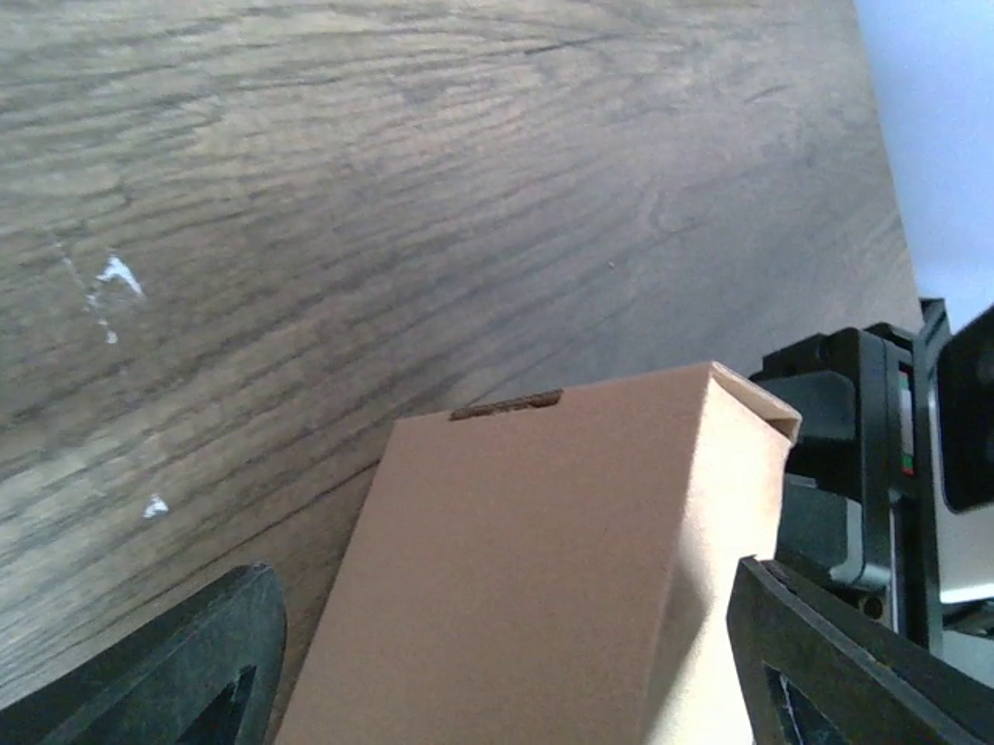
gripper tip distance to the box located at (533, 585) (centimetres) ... 2.7
